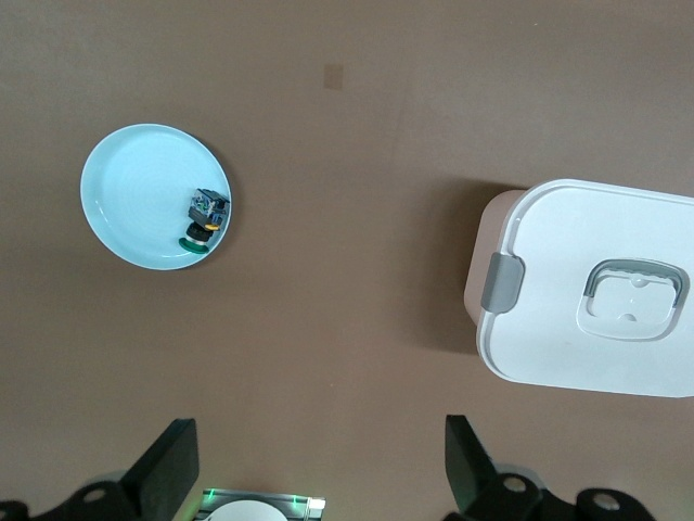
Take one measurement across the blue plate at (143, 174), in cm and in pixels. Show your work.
Real size: about 18.4 cm
Opposite edges: (125, 258), (187, 134)
Size in the image = sqrt((187 - 125)^2 + (258 - 134)^2) = 139 px
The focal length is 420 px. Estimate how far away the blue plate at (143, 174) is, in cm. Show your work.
Depth = focal length * real size / size in the image = 420 * 18.4 / 139 = 55.6 cm
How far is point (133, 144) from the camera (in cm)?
52.7
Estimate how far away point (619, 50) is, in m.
0.546
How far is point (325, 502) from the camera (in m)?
0.700
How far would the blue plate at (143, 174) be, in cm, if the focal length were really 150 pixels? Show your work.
Depth = focal length * real size / size in the image = 150 * 18.4 / 139 = 19.9 cm
